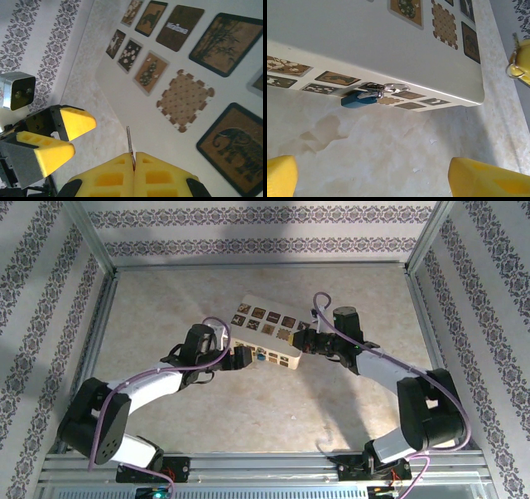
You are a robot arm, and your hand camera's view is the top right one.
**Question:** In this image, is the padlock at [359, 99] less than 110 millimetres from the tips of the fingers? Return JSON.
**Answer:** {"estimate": true}

